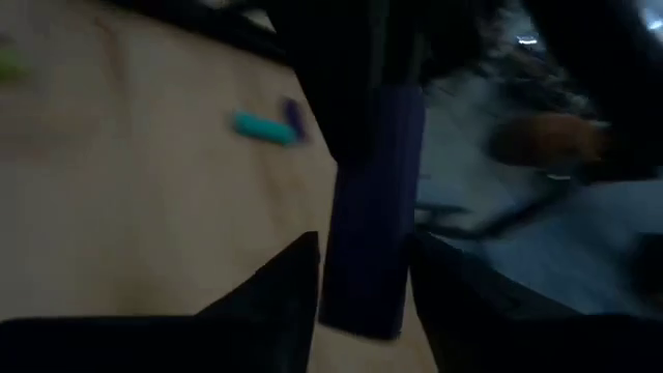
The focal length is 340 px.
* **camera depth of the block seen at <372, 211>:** 10 centimeters
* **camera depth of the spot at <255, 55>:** 55 centimeters
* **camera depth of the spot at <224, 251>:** 28 centimeters
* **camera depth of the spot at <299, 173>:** 41 centimeters
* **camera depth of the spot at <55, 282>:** 20 centimeters
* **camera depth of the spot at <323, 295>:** 10 centimeters
